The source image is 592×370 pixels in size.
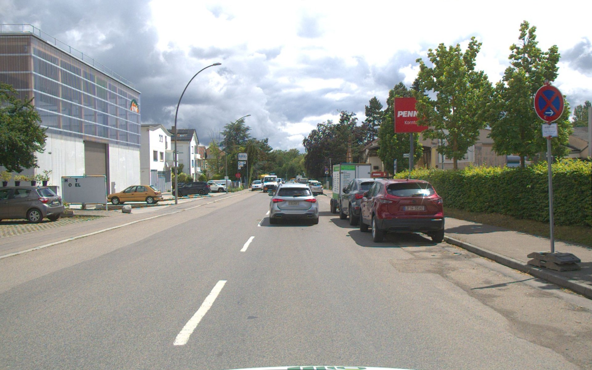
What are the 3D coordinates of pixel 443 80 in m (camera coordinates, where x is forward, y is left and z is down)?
(22.03, -6.32, -4.30)

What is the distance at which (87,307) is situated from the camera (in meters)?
6.40

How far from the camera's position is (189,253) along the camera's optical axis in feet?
36.8

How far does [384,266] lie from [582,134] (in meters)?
77.7

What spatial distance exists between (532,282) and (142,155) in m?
69.5

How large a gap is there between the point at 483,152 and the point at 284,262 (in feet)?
145

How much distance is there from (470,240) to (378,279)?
4879mm

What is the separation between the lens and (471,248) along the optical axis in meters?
11.2

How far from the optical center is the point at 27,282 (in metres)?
8.25

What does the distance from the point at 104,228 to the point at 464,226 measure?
1276 cm

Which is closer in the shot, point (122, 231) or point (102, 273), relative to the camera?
point (102, 273)

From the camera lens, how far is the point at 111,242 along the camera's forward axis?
544 inches

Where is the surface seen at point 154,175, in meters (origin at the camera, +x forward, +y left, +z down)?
(73.81, 21.62, -0.93)

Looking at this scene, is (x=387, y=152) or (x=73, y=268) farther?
(x=387, y=152)

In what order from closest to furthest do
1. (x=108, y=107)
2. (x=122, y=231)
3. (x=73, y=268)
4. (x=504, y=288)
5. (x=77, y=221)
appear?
(x=504, y=288), (x=73, y=268), (x=122, y=231), (x=77, y=221), (x=108, y=107)

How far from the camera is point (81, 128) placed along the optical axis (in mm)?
44923

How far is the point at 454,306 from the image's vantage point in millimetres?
6343

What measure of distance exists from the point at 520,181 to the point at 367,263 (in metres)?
7.61

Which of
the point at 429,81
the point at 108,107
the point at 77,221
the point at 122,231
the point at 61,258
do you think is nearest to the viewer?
the point at 61,258

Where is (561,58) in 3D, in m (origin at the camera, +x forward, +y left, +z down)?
(15.57, -8.16, -3.70)

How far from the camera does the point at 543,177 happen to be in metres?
13.7

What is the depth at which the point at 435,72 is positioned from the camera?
77.7ft

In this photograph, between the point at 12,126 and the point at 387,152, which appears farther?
the point at 387,152
